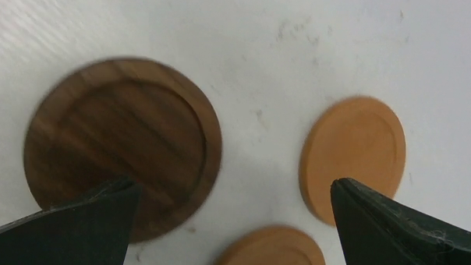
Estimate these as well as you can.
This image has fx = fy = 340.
Which side edge of the image is the dark brown coaster near (124, 121) close to, left or right?
A: left
B: right
A

Where, right or left, would the smooth coaster near (353, 149) be in a left-right mirrored copy of the picture?
A: left
B: right
A

Should a rope on the dark brown coaster near (124, 121) be pulled rightwards to centre it in the frame?
A: yes
B: no
A

